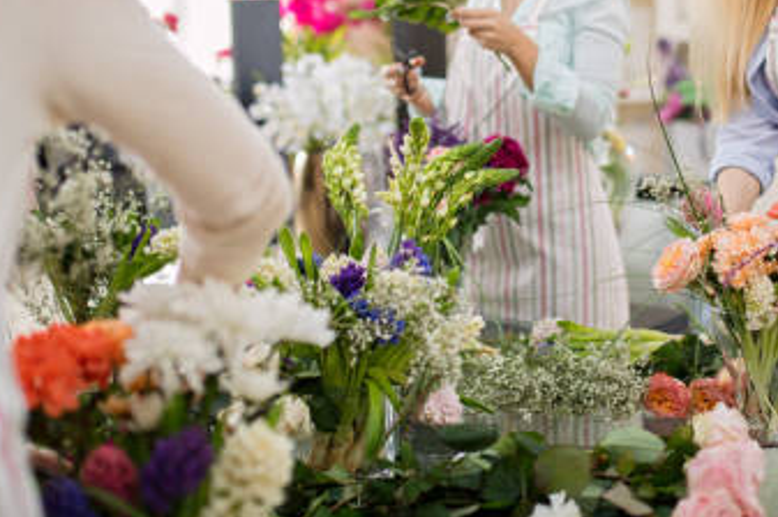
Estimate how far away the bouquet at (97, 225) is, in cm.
132.3
